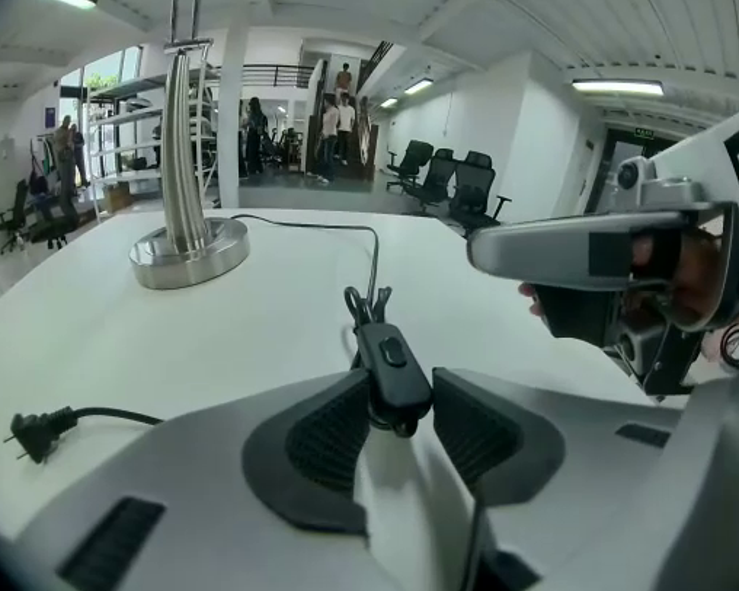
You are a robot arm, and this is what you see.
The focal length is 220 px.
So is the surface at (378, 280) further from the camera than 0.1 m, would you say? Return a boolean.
True
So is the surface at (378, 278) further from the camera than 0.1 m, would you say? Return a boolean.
True
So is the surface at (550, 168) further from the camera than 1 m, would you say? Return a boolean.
True
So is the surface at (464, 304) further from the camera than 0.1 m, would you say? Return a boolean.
True
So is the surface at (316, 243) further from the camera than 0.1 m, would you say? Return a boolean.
True
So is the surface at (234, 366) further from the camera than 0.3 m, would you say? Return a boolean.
False
